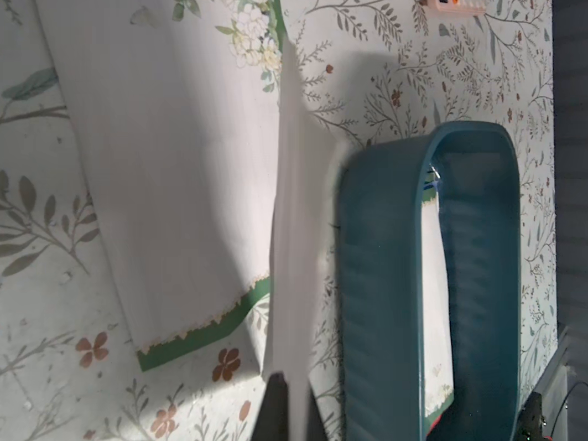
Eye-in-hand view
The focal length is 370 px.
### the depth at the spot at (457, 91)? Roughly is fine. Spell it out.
Thirty-six centimetres

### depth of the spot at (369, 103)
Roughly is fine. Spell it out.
Twenty-six centimetres

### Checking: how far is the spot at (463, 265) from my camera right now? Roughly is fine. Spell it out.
Thirty-three centimetres

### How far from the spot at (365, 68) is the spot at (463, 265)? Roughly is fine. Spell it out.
Eighteen centimetres

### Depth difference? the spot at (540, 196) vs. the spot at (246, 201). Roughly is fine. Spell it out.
Thirty-eight centimetres

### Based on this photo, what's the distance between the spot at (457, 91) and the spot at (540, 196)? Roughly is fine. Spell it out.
Thirty-one centimetres

